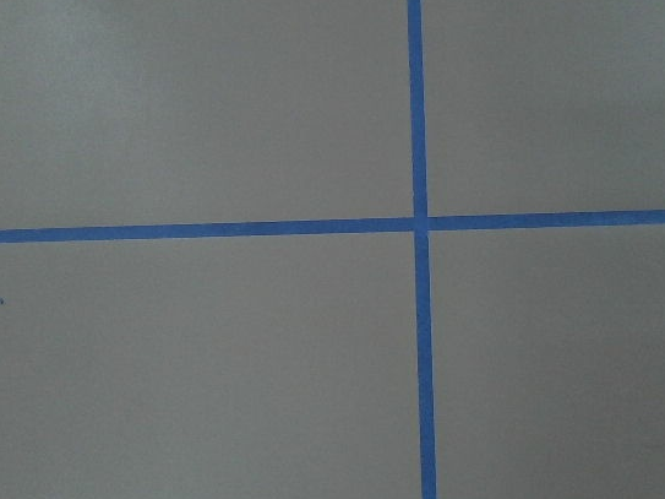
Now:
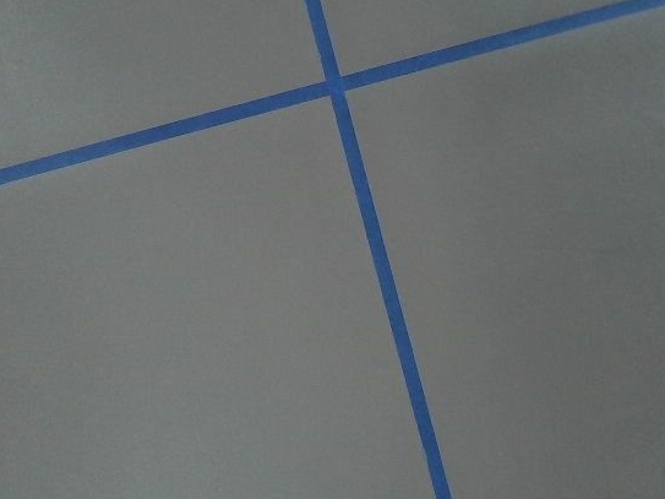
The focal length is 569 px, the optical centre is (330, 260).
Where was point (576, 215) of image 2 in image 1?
[627, 401]
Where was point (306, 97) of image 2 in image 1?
[392, 227]
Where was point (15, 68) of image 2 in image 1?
[143, 142]
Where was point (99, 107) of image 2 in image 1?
[206, 193]
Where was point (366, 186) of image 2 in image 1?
[428, 323]
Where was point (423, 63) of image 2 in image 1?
[507, 222]
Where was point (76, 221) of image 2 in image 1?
[158, 288]
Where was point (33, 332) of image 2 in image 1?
[92, 379]
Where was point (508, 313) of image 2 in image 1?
[539, 481]
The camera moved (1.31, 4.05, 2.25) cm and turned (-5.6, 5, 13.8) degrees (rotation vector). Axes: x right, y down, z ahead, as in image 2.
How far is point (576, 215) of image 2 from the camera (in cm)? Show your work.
Match in image 1: (627, 401)
Lens distortion: small
Without the rotation = (627, 401) rotated by (5.6, -5, -13.8) degrees = (580, 275)
Parallax in y = 275 - 215 = 60 px
Pixels from centre = 275 - 260 = 15 px
Depth = (focal length * move down - pixels from centre * move ahead) / parallax = (569 * 4.05 - 15 * 2.25) / 60 = (2304.45 - 33.75) / 60 = 2270.7 / 60 = 37.8 cm
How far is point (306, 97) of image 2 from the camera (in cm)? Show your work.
Match in image 1: (392, 227)
Lens distortion: small
Without the rotation = (392, 227) rotated by (5.6, -5, -13.8) degrees = (327, 163)
Parallax in y = 163 - 97 = 66 px
Pixels from centre = 163 - 260 = -97 px
Depth = (focal length * move down - pixels from centre * move ahead) / parallax = (569 * 4.05 - (-97) * 2.25) / 66 = (2304.45 - (-218.25)) / 66 = 2522.7 / 66 = 38.2 cm
